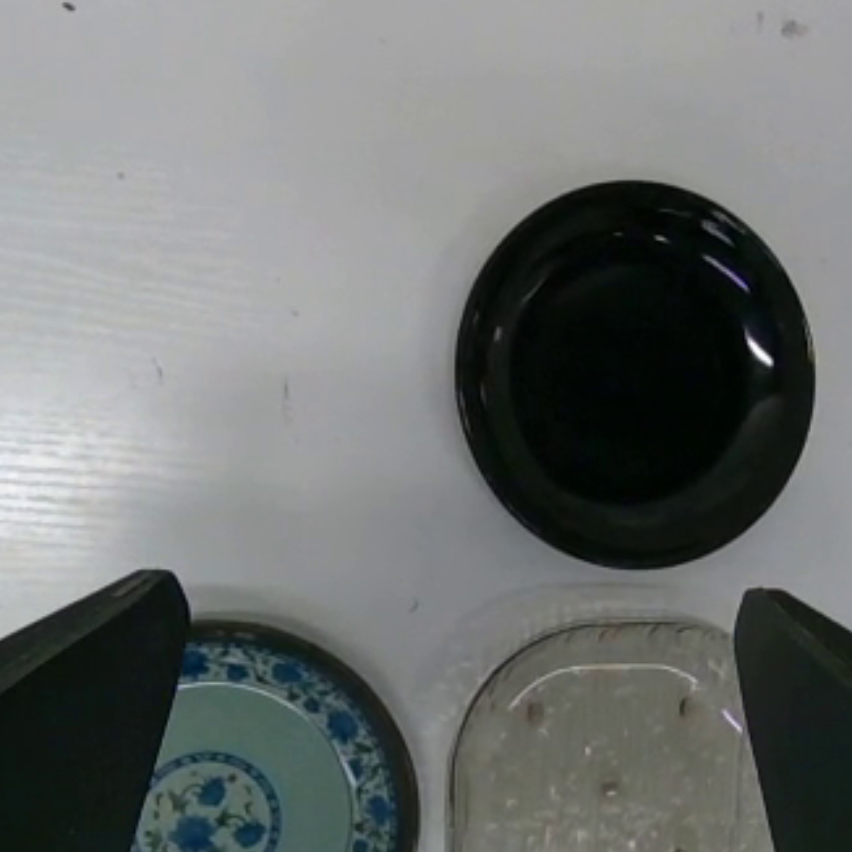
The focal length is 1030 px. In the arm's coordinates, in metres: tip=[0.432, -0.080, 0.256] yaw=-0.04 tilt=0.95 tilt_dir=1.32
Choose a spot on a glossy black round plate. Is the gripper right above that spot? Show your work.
Glossy black round plate: at (636, 375)
Spot straight below the gripper: (298, 549)
Offset right in the picture ≈ 0.130 m
Offset up in the picture ≈ 0.070 m
Picture right, in the arm's axes = (cos(yaw), sin(yaw)) = (cos(-0.04), sin(-0.04)) = (0.999, -0.040)
Picture up, in the arm's axes = (-sin(yaw), cos(yaw)) = (0.040, 0.999)
Move = offset right * picture right + offset up * picture up = 0.130 * (0.999, -0.040) + 0.070 * (0.040, 0.999) = (0.133, 0.065) m
New position = tip + move = (0.432, -0.080) + (0.133, 0.065) = (0.565, -0.015) m
Length of the move = sqrt(0.133^2 + 0.065^2) = 0.148 m
Lined up (within 0.02 m)? 0.148 >= 0.02, so no
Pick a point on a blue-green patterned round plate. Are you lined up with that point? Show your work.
Blue-green patterned round plate: at (249, 829)
Spot straight below the gripper: (298, 549)
Offset right in the picture ≈ -0.016 m
Offset up in the picture ≈ -0.102 m
Picture right, in the arm's axes = (cos(yaw), sin(yaw)) = (cos(-0.04), sin(-0.04)) = (0.999, -0.040)
Picture up, in the arm's axes = (-sin(yaw), cos(yaw)) = (0.040, 0.999)
Move = offset right * picture right + offset up * picture up = -0.016 * (0.999, -0.040) + (-0.102) * (0.040, 0.999) = (-0.020, -0.101) m
New position = tip + move = (0.432, -0.080) + (-0.020, -0.101) = (0.412, -0.181) m
Length of the move = sqrt((-0.020)^2 + (-0.101)^2) = 0.103 m
Lined up (within 0.02 m)? 0.103 >= 0.02, so no
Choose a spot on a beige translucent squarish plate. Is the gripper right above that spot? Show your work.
Beige translucent squarish plate: at (615, 803)
Spot straight below the gripper: (298, 549)
Offset right in the picture ≈ 0.128 m
Offset up in the picture ≈ -0.102 m
Picture right, in the arm's axes = (cos(yaw), sin(yaw)) = (cos(-0.04), sin(-0.04)) = (0.999, -0.040)
Picture up, in the arm's axes = (-sin(yaw), cos(yaw)) = (0.040, 0.999)
Move = offset right * picture right + offset up * picture up = 0.128 * (0.999, -0.040) + (-0.102) * (0.040, 0.999) = (0.124, -0.107) m
New position = tip + move = (0.432, -0.080) + (0.124, -0.107) = (0.556, -0.187) m
Length of the move = sqrt(0.124^2 + (-0.107)^2) = 0.164 m
Lined up (within 0.02 m)? 0.164 >= 0.02, so no
